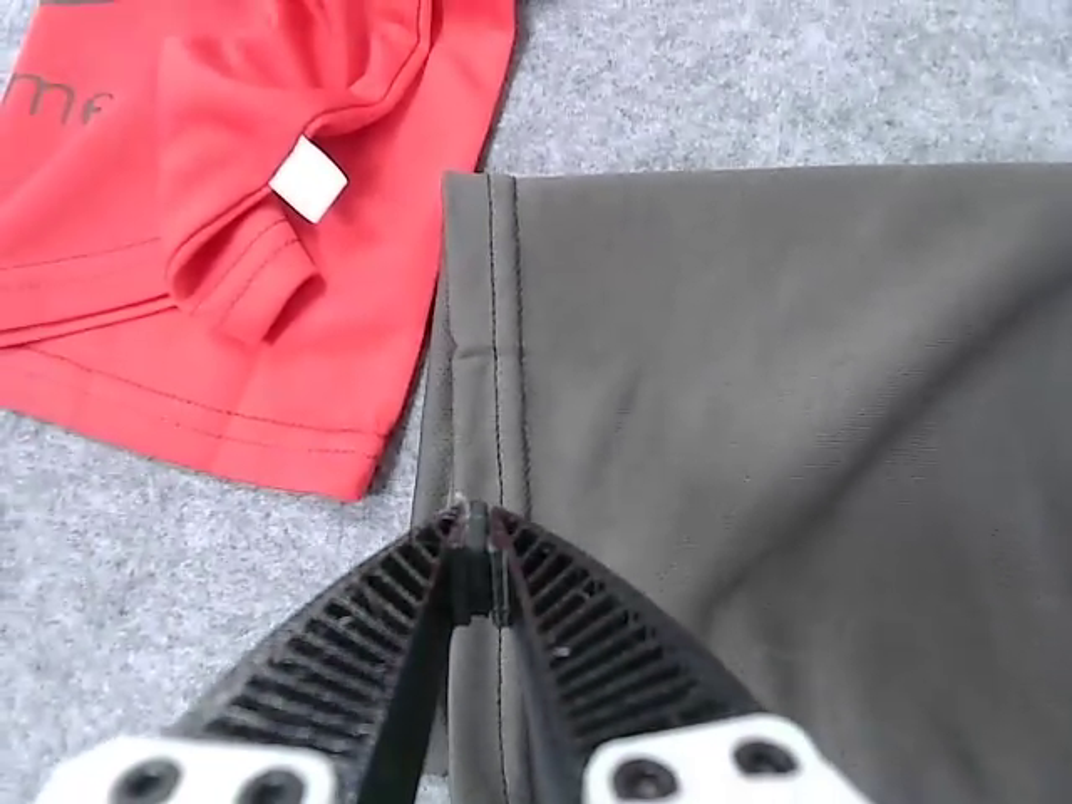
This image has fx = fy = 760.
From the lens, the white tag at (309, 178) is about 20 cm away.
